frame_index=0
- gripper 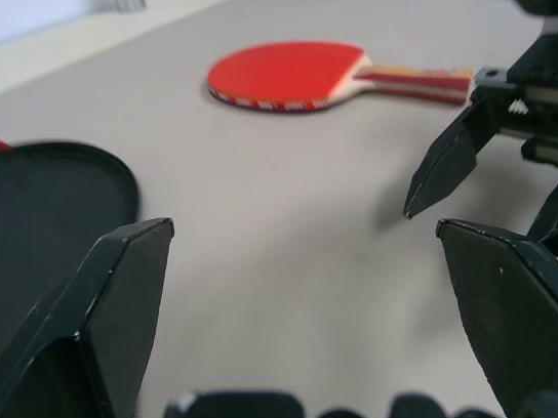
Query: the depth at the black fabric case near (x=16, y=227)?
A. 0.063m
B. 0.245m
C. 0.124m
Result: B
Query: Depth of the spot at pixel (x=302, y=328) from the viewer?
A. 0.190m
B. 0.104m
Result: A
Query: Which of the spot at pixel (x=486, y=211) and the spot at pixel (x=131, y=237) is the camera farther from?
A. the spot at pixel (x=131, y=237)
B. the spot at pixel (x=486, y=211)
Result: B
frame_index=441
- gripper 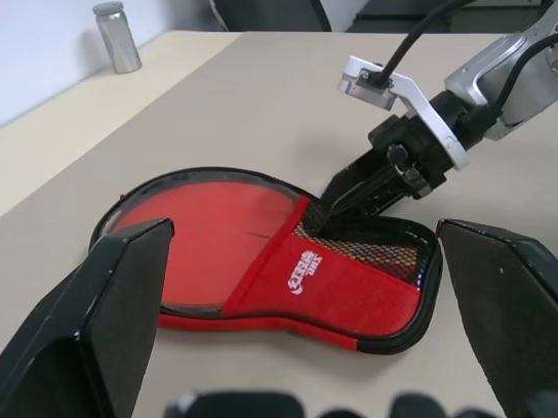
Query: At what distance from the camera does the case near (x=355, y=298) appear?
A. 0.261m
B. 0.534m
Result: A
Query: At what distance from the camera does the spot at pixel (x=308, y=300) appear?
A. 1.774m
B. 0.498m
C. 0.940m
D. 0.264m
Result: D
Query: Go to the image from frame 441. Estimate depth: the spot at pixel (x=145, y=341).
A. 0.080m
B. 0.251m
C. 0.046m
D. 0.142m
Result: A
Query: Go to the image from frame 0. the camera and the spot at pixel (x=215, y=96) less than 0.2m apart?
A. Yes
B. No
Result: B
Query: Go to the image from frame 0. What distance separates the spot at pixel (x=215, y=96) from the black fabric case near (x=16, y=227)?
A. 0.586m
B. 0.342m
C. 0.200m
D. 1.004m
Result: C
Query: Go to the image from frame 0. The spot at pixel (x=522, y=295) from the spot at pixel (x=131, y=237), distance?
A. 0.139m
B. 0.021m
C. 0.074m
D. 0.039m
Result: C
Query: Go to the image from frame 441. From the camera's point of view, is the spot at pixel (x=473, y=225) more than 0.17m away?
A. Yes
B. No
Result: B
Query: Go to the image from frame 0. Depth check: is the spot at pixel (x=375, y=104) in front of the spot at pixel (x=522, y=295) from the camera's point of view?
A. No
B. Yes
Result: A
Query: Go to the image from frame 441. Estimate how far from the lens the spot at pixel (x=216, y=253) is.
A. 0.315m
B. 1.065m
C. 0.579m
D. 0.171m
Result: A
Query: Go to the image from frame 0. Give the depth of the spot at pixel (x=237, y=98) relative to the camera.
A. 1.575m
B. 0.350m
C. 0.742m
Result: B
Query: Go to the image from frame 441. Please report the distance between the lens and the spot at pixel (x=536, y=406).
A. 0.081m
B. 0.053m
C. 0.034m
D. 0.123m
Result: B
